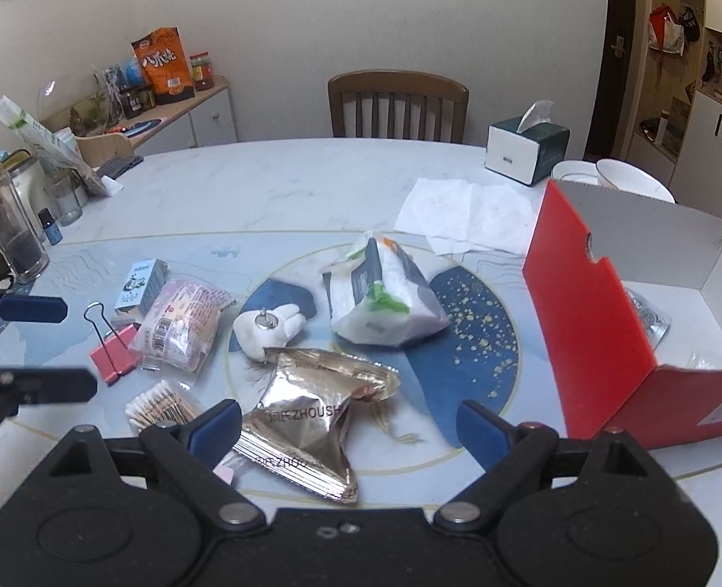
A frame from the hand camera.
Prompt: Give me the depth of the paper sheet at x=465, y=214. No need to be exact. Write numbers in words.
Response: forty-four centimetres

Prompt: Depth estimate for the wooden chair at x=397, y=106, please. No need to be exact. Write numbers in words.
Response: one hundred sixteen centimetres

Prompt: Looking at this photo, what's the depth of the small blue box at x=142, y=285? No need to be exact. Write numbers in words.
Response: thirty-two centimetres

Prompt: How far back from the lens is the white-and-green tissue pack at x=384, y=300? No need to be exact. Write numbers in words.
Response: twenty-seven centimetres

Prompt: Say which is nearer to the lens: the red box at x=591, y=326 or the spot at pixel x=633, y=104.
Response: the red box at x=591, y=326

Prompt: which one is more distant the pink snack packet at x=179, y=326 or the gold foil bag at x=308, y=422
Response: the pink snack packet

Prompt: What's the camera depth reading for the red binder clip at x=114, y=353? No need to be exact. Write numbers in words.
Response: twenty-eight centimetres

